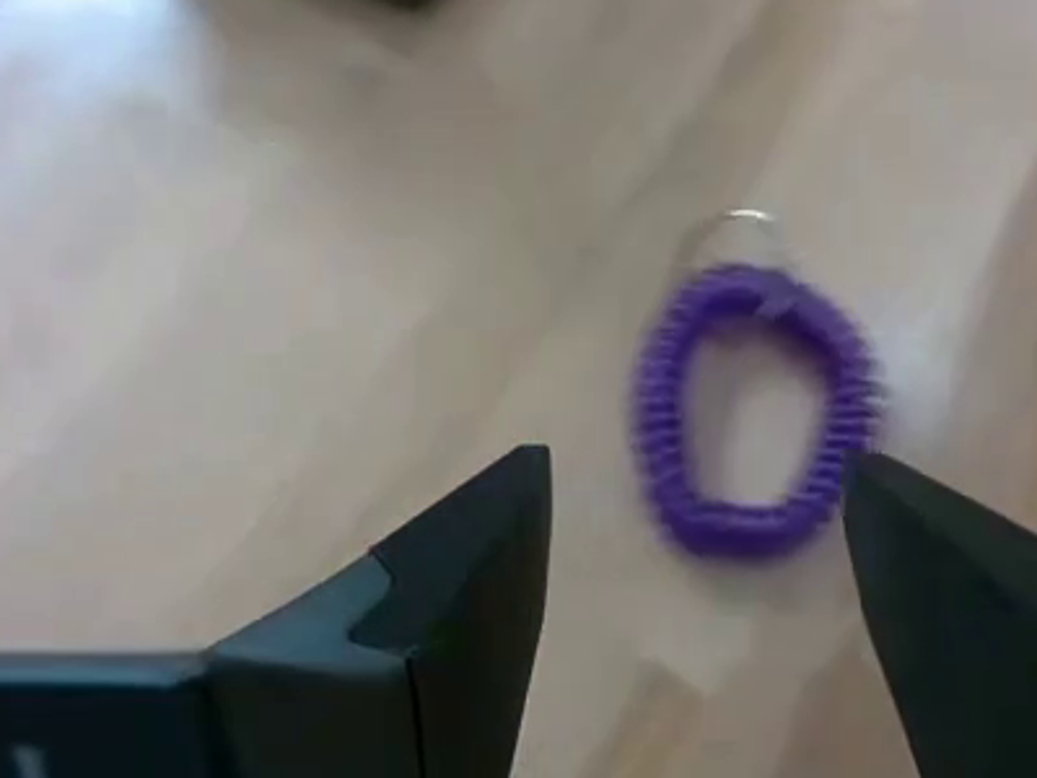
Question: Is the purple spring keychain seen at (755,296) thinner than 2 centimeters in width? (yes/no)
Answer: No.

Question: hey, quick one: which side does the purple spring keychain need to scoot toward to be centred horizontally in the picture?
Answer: Left.

